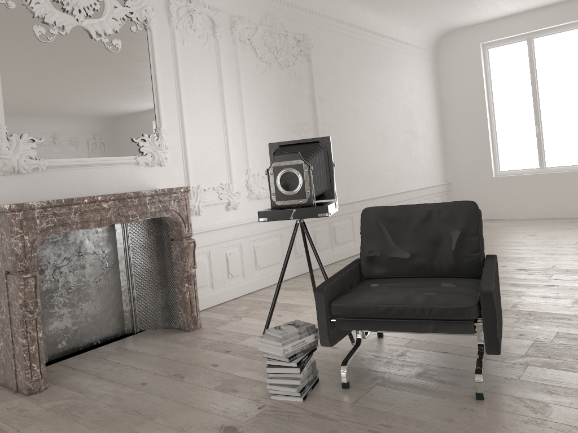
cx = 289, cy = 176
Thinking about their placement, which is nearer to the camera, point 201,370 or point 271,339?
point 271,339

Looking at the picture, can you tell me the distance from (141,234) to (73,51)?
164cm

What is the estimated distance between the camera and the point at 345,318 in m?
2.81

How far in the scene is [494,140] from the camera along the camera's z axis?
9804 mm

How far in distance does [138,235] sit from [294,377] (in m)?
2.22

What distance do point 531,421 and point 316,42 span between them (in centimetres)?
552

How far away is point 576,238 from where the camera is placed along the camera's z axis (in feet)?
22.5

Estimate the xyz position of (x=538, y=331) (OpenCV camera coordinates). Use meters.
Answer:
(1.73, 1.07, 3.45)

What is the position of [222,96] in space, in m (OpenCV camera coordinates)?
(-0.72, -0.86, 5.37)

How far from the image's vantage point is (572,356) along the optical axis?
299 centimetres

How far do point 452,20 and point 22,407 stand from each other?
8872 millimetres

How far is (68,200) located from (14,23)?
1449 millimetres

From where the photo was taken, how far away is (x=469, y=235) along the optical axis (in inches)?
128

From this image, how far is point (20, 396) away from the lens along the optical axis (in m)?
3.22

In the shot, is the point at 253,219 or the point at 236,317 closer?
the point at 236,317

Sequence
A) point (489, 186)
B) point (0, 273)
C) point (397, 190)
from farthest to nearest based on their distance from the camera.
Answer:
point (489, 186)
point (397, 190)
point (0, 273)

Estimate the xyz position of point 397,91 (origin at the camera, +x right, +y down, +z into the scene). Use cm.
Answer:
(189, -149, 874)

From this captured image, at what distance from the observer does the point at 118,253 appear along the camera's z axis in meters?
4.39

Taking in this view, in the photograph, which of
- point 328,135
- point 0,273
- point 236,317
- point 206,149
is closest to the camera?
point 0,273

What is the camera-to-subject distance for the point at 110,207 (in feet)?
12.3

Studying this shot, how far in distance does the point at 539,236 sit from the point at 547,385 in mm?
5173

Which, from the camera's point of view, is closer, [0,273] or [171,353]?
[0,273]

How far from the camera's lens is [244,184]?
18.2ft
